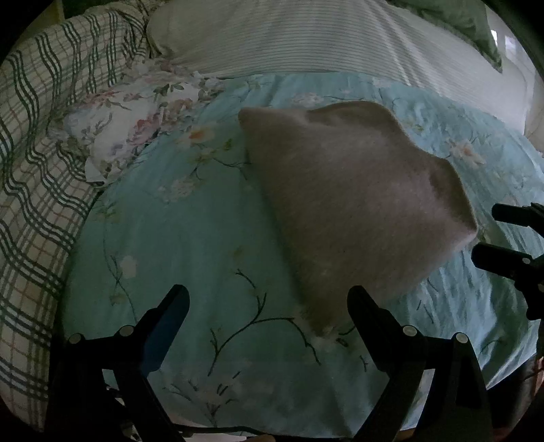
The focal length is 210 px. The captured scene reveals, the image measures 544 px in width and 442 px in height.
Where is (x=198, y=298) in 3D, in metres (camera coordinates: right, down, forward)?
(-0.068, 0.065, 0.188)

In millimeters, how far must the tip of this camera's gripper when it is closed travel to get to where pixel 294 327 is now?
62

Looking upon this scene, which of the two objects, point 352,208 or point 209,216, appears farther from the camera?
point 209,216

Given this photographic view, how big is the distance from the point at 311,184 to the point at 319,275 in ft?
0.28

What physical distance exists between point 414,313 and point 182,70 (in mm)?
750

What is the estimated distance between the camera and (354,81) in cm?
39.6

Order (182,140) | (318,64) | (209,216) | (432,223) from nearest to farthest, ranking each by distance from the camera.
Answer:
1. (432,223)
2. (209,216)
3. (182,140)
4. (318,64)

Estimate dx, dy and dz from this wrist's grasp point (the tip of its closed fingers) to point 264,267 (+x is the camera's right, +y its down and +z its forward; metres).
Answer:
(-0.003, 0.001, 0.070)

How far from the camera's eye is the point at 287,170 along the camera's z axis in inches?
8.07

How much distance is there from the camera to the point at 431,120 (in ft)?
1.06

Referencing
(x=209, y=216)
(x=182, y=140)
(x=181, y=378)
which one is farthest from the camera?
(x=182, y=140)

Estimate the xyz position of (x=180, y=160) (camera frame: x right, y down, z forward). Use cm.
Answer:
(-15.0, -12.0, 32.5)

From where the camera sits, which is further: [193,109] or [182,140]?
[193,109]

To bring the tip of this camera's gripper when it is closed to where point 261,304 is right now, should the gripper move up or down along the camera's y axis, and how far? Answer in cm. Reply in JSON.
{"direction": "down", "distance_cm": 3.1}

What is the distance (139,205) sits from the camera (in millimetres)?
277

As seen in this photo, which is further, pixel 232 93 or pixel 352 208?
pixel 232 93

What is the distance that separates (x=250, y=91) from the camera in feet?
1.38

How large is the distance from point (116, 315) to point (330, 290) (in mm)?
227

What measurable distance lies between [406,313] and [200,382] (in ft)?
0.63

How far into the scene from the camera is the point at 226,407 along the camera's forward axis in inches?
5.07

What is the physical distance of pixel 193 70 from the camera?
0.46m

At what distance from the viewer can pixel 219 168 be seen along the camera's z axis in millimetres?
296

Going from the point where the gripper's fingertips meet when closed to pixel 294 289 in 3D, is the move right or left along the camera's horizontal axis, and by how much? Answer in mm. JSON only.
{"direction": "right", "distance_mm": 24}

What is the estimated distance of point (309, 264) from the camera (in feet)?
0.56

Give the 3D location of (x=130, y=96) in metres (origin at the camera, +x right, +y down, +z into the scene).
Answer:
(-0.314, -0.306, 0.328)

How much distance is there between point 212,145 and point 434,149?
1.384ft

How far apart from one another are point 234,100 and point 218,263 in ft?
1.28
